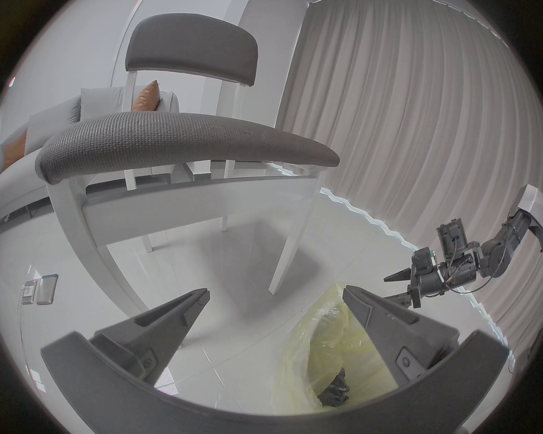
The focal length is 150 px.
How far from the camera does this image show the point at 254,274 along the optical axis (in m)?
0.51

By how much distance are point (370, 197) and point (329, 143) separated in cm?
70.7

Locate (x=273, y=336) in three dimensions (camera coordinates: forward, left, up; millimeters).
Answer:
(339, -3, -330)

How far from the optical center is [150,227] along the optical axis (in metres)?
0.11

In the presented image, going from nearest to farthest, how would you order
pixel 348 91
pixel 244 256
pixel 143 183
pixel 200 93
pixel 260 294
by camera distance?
1. pixel 260 294
2. pixel 244 256
3. pixel 200 93
4. pixel 143 183
5. pixel 348 91

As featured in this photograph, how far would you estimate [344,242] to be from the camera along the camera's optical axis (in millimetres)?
813

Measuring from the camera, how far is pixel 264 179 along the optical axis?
18.2cm

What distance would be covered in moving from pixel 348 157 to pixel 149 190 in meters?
1.57

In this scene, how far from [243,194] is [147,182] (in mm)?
1183

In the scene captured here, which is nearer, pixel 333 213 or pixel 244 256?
pixel 244 256

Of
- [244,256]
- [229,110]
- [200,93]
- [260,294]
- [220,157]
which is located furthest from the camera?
[229,110]

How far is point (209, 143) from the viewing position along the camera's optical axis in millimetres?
92

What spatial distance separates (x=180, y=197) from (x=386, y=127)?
5.078ft

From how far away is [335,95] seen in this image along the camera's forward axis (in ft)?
3.89

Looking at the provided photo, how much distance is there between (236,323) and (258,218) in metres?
0.57

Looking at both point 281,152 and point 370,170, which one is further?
point 370,170

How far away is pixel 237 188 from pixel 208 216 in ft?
0.14

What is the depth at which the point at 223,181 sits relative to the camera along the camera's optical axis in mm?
143

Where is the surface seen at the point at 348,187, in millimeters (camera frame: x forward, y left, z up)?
(1378, -773, 315)

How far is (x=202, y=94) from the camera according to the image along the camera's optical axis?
2.290ft

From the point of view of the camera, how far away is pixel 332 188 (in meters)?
1.49

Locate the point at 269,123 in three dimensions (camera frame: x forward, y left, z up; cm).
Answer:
(183.0, 3.9, 132.9)

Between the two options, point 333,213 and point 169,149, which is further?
point 333,213
